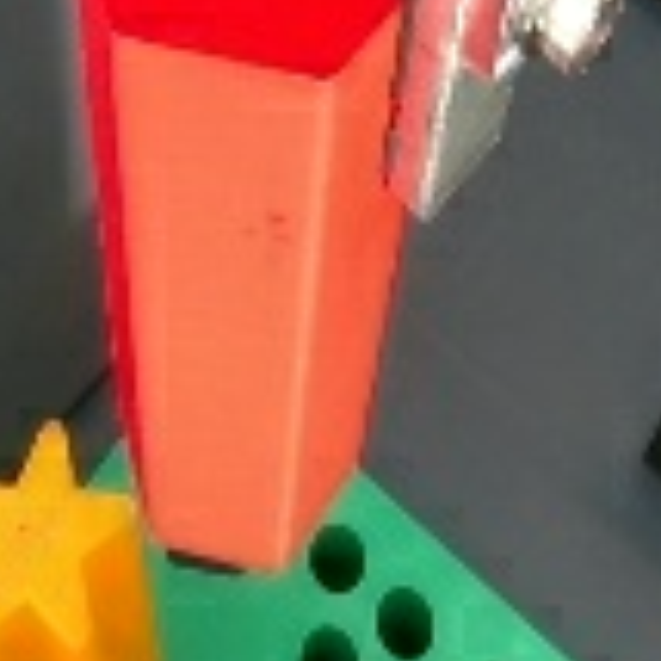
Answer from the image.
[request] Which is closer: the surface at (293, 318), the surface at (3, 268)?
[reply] the surface at (293, 318)
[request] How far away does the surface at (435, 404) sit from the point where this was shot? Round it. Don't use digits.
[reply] forty-eight centimetres
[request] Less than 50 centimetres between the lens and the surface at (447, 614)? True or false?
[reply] true
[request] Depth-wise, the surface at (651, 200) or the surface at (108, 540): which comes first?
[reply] the surface at (108, 540)
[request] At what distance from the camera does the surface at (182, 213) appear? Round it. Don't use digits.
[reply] twelve centimetres
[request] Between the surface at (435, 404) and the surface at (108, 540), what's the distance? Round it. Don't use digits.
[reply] twenty-three centimetres
